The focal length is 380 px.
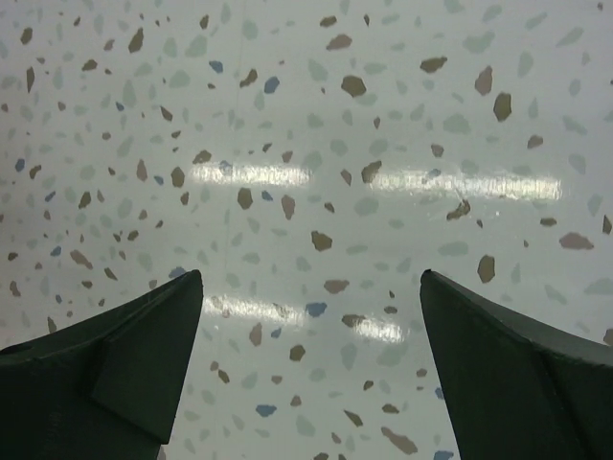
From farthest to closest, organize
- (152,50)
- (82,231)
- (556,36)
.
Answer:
(82,231) → (152,50) → (556,36)

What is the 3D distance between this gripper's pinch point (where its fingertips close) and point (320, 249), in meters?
0.16

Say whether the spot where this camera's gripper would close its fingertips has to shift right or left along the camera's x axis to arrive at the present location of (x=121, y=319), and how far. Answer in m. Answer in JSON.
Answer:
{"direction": "left", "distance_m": 0.047}

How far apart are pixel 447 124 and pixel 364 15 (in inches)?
4.34

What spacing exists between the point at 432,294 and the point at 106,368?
0.342 feet

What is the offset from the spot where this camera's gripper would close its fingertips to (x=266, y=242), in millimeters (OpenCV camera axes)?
(-39, -12, 175)

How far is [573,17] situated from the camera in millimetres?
259

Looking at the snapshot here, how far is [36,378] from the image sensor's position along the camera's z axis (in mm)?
61

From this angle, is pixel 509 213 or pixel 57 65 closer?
pixel 509 213

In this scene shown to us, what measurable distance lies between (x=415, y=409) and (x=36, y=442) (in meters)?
0.28

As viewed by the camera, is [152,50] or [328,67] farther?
[152,50]

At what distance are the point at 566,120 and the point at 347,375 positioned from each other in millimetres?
251

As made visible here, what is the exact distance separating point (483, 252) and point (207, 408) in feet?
0.90

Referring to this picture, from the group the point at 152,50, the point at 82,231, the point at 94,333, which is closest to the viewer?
the point at 94,333

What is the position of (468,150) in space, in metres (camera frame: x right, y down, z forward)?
(0.115, -0.063, 0.280)

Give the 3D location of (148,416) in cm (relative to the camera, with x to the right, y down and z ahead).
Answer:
(-4.5, 4.9, 10.1)

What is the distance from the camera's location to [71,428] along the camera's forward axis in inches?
2.76

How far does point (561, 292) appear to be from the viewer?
0.871 feet

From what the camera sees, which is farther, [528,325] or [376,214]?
[376,214]

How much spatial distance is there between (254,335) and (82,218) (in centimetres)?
21.5

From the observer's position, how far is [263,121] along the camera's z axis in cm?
32.2

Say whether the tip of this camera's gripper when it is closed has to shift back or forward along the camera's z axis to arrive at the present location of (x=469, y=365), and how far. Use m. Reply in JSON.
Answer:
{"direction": "back", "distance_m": 0.046}

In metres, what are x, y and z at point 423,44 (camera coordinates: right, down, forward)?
(0.084, -0.146, 0.286)

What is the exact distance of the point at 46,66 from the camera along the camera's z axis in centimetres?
38.5

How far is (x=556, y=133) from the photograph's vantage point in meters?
0.26

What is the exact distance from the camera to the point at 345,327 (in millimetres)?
308

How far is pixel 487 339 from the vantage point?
0.09 meters
